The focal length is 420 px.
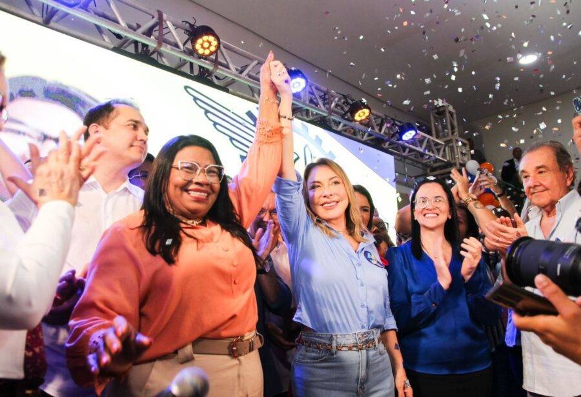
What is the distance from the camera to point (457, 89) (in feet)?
26.7

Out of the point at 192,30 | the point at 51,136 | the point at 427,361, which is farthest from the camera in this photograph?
the point at 192,30

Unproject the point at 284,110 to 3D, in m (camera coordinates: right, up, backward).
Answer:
(-0.03, 0.40, -1.94)

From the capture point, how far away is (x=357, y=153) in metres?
6.37

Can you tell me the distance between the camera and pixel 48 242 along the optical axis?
956 mm

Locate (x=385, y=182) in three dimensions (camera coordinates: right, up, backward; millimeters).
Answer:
(1495, 253, -6664)

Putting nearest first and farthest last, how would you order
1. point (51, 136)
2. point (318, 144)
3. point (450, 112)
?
1. point (51, 136)
2. point (318, 144)
3. point (450, 112)

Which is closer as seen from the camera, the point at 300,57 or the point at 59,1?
the point at 59,1

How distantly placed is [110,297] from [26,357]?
37 centimetres

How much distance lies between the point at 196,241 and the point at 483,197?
13.2ft

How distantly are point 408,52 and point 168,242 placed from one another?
248 inches

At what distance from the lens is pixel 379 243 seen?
354cm

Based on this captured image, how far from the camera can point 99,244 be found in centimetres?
135

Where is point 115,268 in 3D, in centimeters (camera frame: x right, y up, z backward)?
(-51, -21, -125)

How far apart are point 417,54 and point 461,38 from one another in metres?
0.68

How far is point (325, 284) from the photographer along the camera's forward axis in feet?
6.15

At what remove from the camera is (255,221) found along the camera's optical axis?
2732 millimetres

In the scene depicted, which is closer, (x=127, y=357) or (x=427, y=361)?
(x=127, y=357)

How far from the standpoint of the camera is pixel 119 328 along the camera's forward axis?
99 cm

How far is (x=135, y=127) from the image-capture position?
2285 millimetres

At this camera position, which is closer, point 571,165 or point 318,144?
point 571,165

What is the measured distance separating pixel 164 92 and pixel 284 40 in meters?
2.74

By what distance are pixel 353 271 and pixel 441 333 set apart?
2.16 ft
